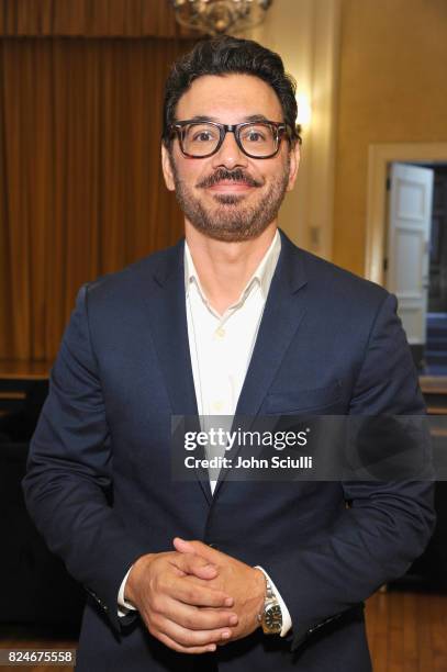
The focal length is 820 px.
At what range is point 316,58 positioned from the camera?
6832mm

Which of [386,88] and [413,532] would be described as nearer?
[413,532]

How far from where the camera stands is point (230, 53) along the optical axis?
1201mm

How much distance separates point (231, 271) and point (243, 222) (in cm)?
9

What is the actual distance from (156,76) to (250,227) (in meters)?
6.40

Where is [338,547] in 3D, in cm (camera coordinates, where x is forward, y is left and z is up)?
(112, -16, -29)

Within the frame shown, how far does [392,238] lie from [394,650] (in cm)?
479

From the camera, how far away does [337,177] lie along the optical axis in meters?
7.25

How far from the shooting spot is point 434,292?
51.9 feet

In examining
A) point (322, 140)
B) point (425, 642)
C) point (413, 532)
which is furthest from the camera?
point (322, 140)

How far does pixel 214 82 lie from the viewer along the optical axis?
1202 mm

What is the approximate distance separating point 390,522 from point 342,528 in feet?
0.22

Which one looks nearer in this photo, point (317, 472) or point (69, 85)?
point (317, 472)

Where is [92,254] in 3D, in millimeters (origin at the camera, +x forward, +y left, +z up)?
(7465, 1193, 747)

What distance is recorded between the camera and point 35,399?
4.09 metres

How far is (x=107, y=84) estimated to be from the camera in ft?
23.8

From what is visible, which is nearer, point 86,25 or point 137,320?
point 137,320

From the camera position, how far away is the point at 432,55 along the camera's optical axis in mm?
6980

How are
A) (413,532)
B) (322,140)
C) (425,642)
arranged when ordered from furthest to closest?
(322,140), (425,642), (413,532)

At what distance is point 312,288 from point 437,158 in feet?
20.4

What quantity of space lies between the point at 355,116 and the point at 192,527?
6.45 meters

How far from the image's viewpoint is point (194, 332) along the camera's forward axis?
1275mm

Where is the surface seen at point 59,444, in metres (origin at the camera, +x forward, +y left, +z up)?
(1.22, 0.24, -0.16)
